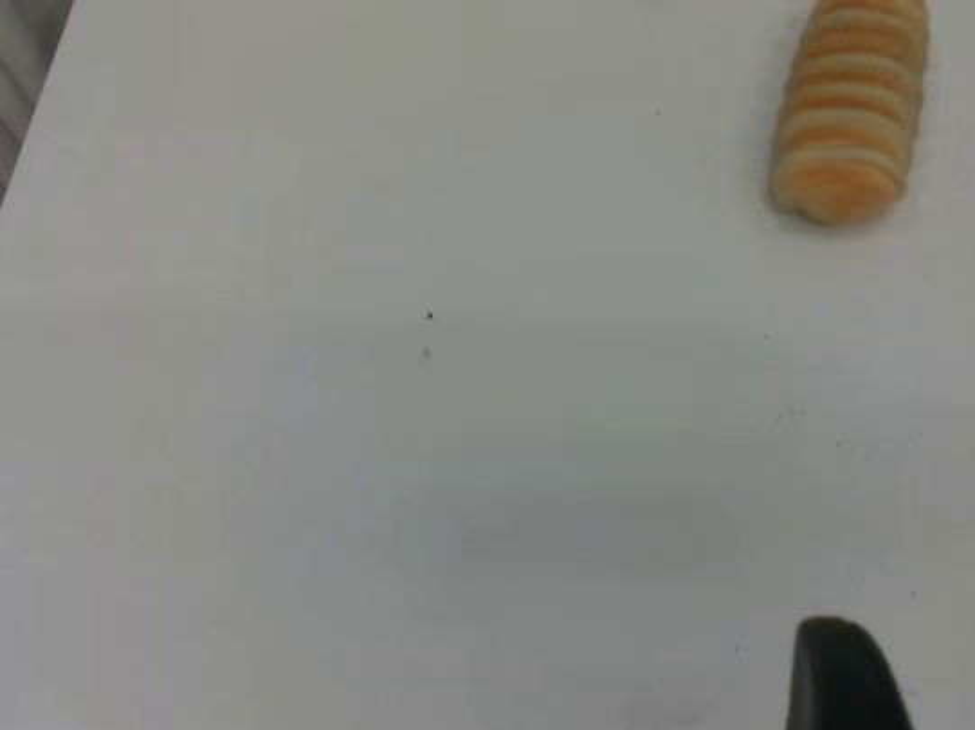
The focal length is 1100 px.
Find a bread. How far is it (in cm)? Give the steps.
Position in the image: (851, 109)
Opposite edges: (784, 96), (920, 121)
Span in pixels = sqrt((920 - 784)**2 + (121 - 96)**2) = 138 px
Physical span ~ 6.5 cm
Depth = focal length * physical span / span in pixels = 1100 * 6.5 / 138 = 51.8 cm
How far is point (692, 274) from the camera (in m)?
0.517
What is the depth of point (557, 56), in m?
0.579
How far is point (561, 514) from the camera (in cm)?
46.3
